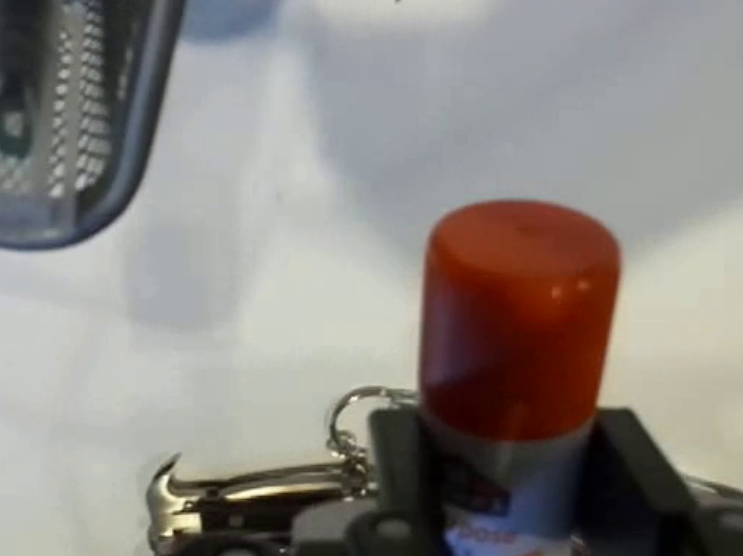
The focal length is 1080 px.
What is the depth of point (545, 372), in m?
0.142
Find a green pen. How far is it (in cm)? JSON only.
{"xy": [15, 208], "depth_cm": 14.5}
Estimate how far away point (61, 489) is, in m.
0.338
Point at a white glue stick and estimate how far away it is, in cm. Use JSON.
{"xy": [518, 256], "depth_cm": 13.9}
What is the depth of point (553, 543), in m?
0.163
